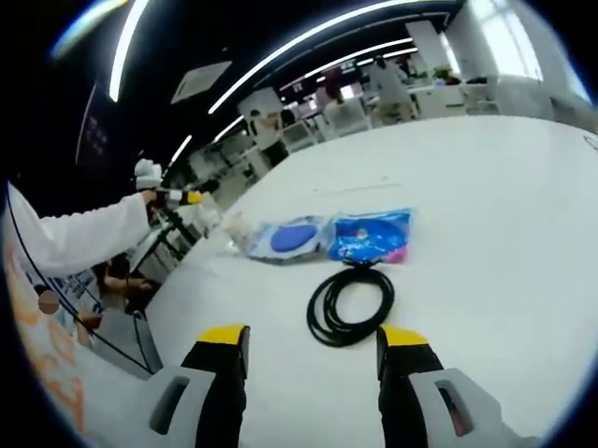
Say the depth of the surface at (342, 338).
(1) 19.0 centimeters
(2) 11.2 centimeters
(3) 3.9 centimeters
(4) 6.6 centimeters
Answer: 1
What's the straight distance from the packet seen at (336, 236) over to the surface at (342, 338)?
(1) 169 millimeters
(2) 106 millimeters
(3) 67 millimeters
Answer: 1
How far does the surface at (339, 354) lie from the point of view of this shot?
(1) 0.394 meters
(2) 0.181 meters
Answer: 2
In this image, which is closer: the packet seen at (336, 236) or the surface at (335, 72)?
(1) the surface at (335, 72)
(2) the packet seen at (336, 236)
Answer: 2
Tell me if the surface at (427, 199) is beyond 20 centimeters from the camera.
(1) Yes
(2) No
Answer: 1
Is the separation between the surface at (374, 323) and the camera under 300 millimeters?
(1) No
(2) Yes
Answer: 2
